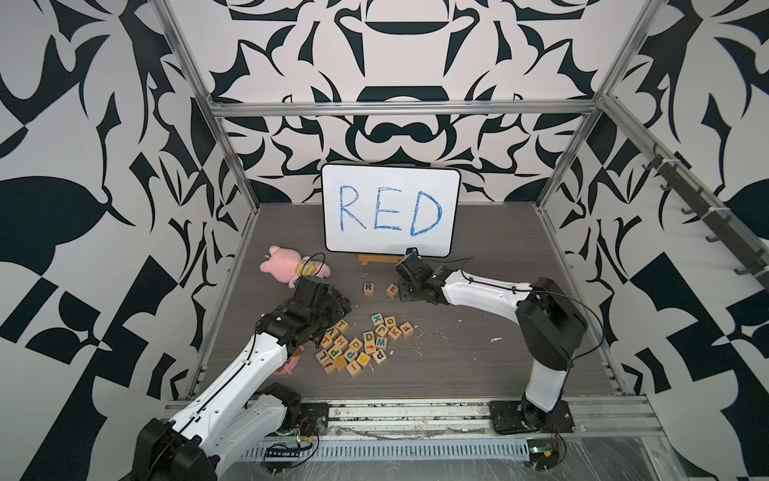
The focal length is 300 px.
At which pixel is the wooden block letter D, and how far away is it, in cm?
(369, 337), 86.1 cm
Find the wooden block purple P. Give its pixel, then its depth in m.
(379, 356), 0.830 m
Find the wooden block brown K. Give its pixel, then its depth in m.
(395, 332), 0.868 m
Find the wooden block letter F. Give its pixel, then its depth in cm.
(406, 328), 87.8 cm
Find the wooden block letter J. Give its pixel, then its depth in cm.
(381, 330), 87.6 cm
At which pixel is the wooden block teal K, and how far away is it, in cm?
(377, 318), 89.5 cm
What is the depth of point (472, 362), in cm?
85.0
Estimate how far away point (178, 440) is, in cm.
42.5
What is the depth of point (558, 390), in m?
0.599
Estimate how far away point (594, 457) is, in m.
0.707
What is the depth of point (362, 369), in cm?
82.7
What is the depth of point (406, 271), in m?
0.736
